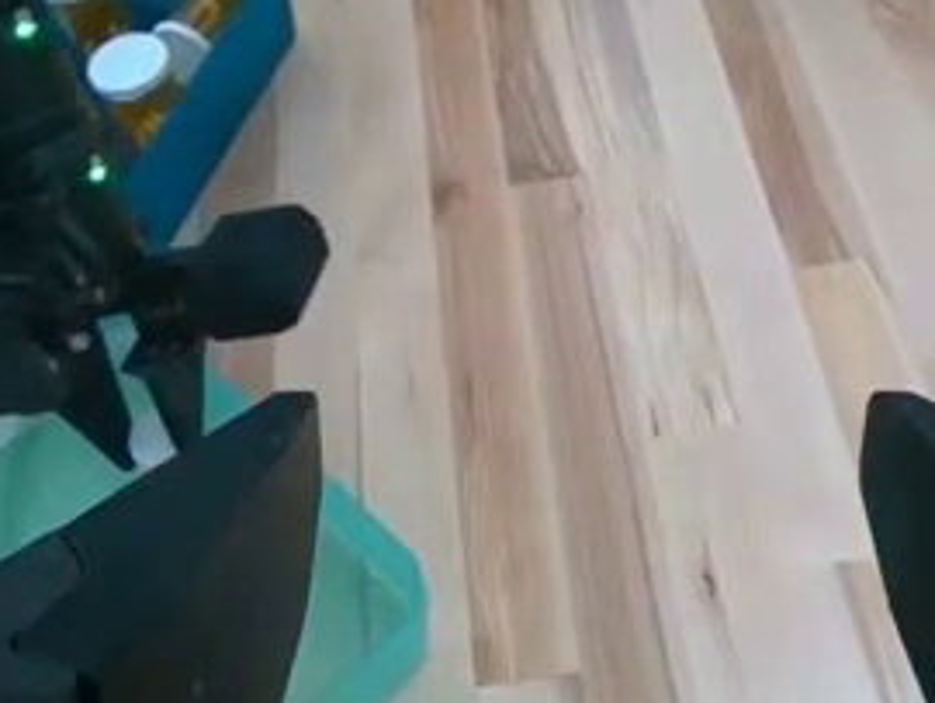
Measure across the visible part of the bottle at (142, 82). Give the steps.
True size ≈ 5.3 cm
Edge pixels: (107, 41), (165, 110)
Apparent size = sqrt((165 - 107)^2 + (110 - 41)^2) = 90 px
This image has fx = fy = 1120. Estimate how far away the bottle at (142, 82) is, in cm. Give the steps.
Distance = focal length * true size / apparent size = 1120 * 5.3 / 90 = 66.0 cm
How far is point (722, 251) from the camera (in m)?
0.578
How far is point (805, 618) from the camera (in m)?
0.460
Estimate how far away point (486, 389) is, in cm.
54.9
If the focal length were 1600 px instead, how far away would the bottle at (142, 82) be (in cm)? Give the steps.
Distance = focal length * true size / apparent size = 1600 * 5.3 / 90 = 94.2 cm
